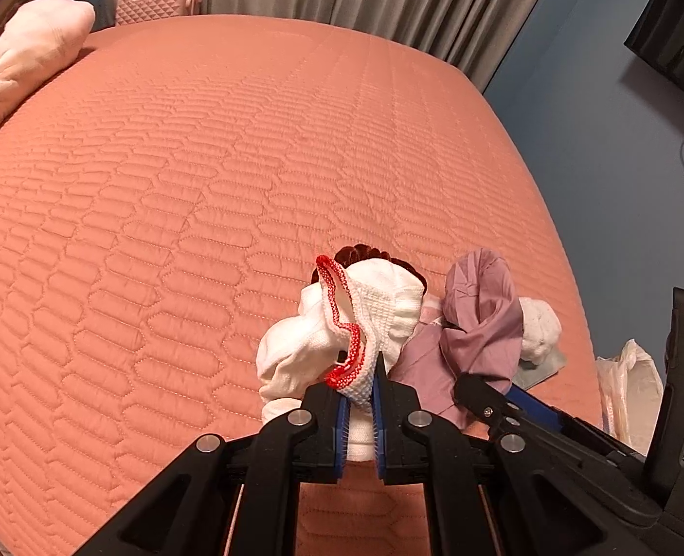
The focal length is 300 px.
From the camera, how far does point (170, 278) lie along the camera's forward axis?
21.4cm

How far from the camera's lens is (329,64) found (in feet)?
1.705

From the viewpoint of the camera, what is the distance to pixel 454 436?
0.067m

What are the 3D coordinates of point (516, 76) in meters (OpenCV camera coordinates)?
(0.909, -1.100, 1.132)

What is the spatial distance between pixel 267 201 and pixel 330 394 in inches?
8.94

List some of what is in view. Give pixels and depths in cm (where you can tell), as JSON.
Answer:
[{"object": "white sock", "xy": [356, 325], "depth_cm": 11.1}, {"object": "white bag", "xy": [629, 394]}, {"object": "bed", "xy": [161, 208], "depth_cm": 24.6}]

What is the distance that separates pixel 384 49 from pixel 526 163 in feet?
2.878

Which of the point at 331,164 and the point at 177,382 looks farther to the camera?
the point at 331,164

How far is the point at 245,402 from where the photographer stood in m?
0.182

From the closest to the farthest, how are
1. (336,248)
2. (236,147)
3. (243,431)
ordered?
(243,431) → (336,248) → (236,147)

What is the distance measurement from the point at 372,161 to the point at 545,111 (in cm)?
128.7

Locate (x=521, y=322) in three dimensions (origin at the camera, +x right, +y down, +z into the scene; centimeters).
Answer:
(11.6, 2.9, 16.7)

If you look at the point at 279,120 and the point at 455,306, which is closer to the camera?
the point at 455,306

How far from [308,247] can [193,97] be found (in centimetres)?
33.7

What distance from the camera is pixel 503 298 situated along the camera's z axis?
0.173 metres

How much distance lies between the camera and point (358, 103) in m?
0.433

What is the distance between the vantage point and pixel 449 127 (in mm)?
476

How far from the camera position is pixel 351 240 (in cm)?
27.4
